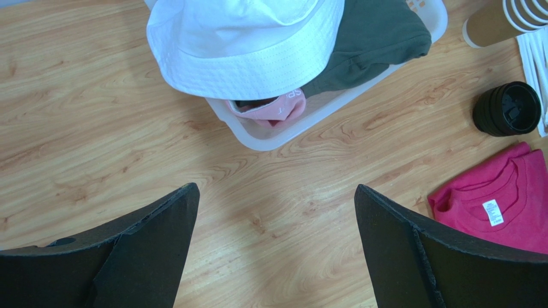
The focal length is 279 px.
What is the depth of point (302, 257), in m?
0.442
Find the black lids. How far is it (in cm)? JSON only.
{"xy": [508, 107], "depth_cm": 48.5}
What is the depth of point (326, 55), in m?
0.325
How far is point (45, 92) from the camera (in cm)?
38.4
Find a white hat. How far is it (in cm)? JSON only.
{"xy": [245, 39], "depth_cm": 26.4}
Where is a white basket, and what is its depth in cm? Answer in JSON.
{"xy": [276, 136], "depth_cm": 33.7}
